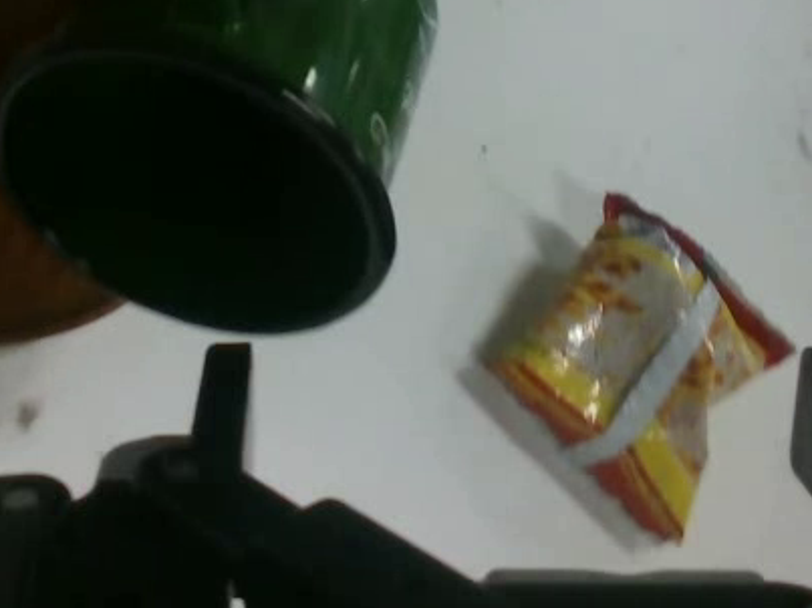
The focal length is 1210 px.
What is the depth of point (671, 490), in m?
0.379
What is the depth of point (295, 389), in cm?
34.8
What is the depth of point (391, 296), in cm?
37.7
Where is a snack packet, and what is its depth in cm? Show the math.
Position in the image: (629, 375)
Edge pixels: (571, 463), (720, 268)
Size in the image = √((720 - 571)² + (463 - 268)²) = 245 px
Actual size ≈ 8.0 cm
Depth = focal length × actual size / size in the image = 1210 × 8.0 / 245 = 39.5 cm
